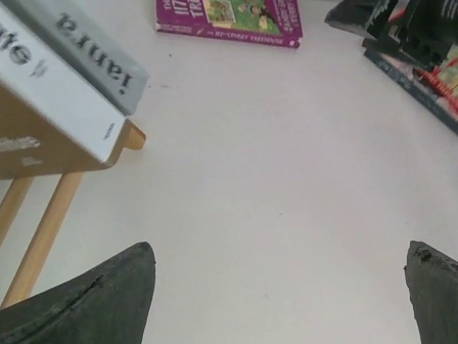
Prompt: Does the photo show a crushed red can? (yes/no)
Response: no

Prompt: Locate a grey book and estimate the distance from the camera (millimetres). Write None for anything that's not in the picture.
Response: (53, 23), 291 mm

